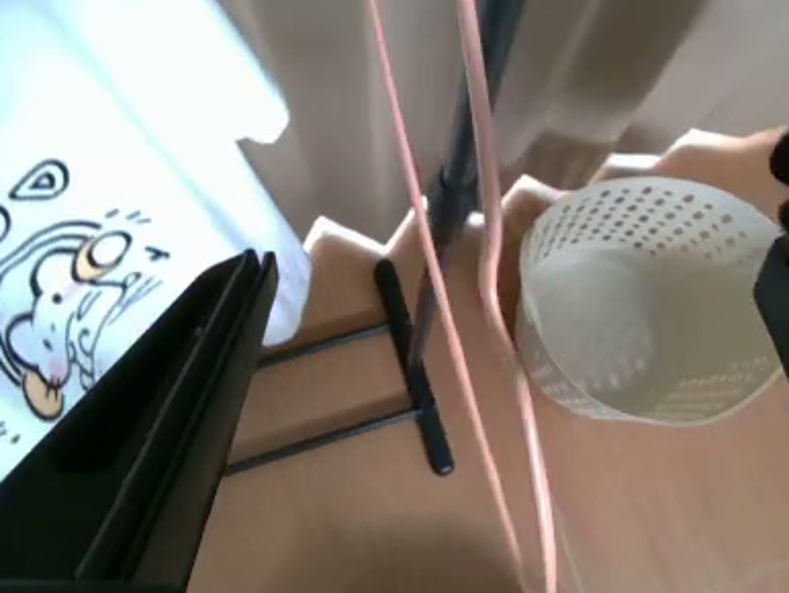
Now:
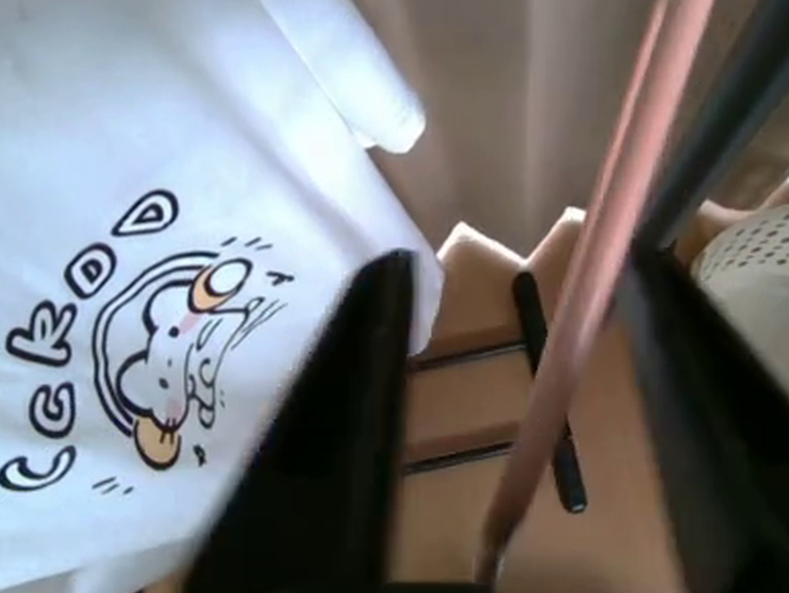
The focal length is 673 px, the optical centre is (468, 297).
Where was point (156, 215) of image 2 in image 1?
[49, 183]
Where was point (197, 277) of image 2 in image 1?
[81, 246]
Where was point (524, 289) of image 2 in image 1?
[384, 275]
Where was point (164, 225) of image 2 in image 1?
[55, 193]
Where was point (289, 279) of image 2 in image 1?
[165, 255]
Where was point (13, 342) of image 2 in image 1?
out of view
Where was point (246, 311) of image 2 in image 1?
[124, 286]
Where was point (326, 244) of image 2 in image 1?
[194, 216]
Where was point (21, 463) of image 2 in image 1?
out of view
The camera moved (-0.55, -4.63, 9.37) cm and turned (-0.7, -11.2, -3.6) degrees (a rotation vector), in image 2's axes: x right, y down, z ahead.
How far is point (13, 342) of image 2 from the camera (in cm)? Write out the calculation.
Match in image 1: out of view, so can't triangulate
Depth ≈ 30.3 cm
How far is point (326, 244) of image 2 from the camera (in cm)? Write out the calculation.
Match in image 1: (194, 216)
Lens distortion: small
Without the rotation = (194, 216) rotated by (0.7, 11.2, 3.6) degrees = (343, 200)
Disparity in y = 200 - 244 = -44 px
Pixels from centre = 200 - 297 = -97 px
Depth = (focal length × move down - pixels from centre × move ahead) / disparity = (673 × (-4.63) - (-97) × 9.37) / (-44) = (-3115.99 - (-908.89)) / (-44) = -2207.1 / (-44) = 50.2 cm
